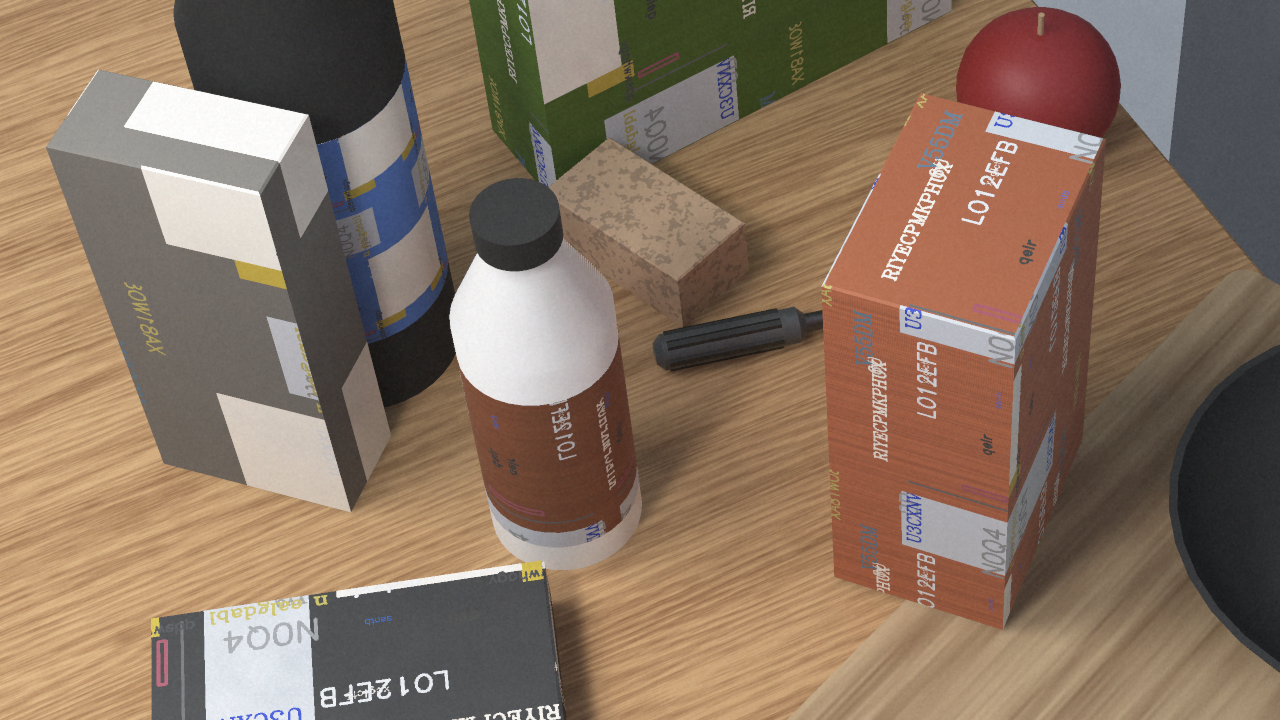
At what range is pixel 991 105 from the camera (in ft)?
3.45

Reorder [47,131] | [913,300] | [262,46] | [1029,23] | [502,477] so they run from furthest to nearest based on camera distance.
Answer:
1. [47,131]
2. [1029,23]
3. [502,477]
4. [262,46]
5. [913,300]

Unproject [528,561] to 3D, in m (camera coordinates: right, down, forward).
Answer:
(-0.042, 0.075, 0.982)

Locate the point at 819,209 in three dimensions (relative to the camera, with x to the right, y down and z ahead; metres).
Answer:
(0.074, -0.062, 1.084)

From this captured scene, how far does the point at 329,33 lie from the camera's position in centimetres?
89.2

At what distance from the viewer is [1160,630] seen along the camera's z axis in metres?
0.94

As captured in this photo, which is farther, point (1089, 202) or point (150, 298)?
point (150, 298)

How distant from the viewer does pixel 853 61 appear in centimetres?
113.6

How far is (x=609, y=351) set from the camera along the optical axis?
908mm

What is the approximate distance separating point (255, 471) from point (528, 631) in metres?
0.14

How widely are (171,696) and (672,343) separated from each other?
0.24 metres

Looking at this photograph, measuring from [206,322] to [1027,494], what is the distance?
29.6 centimetres

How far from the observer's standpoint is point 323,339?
3.093ft

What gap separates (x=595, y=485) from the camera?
37.28 inches

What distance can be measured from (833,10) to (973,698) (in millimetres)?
321

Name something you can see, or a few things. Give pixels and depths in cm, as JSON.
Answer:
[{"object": "bottle", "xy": [544, 384], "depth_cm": 89.5}]

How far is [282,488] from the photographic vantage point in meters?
1.01

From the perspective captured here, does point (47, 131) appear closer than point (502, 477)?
No
